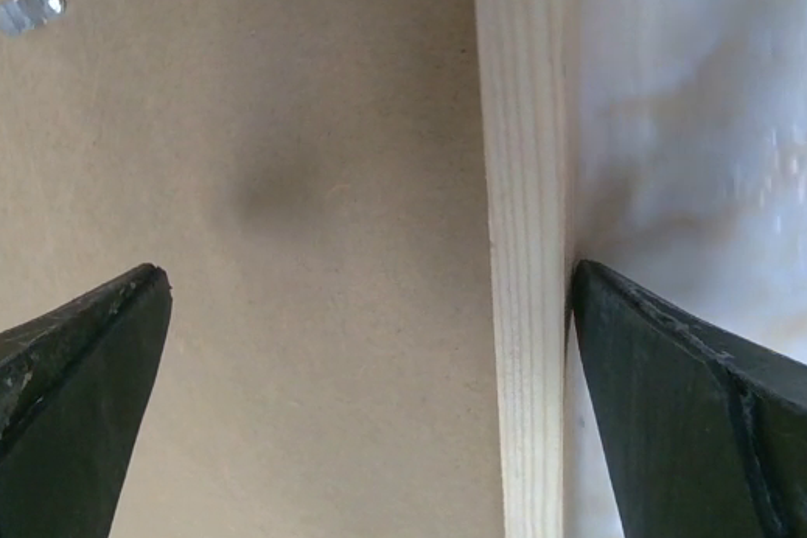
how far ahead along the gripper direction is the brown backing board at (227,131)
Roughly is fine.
3 centimetres
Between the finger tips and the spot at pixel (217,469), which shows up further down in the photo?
the spot at pixel (217,469)
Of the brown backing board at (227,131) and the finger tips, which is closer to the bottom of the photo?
the finger tips
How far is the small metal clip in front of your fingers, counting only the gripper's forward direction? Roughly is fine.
6 centimetres
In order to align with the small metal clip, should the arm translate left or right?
left
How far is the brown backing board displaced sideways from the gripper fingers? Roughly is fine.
3 centimetres to the left
